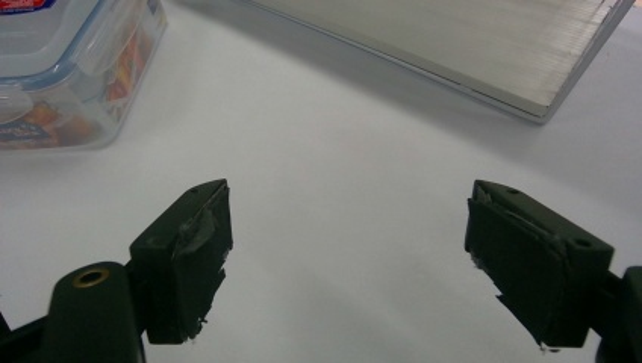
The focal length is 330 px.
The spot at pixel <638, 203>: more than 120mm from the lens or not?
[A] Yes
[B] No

[A]

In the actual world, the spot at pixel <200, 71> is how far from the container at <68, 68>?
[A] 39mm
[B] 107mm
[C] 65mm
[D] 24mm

[B]

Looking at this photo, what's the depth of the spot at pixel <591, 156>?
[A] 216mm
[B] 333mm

[A]

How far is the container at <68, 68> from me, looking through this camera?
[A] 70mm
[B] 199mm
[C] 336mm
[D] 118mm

[B]

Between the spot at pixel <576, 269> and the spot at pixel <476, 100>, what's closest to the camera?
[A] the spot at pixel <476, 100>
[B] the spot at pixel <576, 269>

[B]

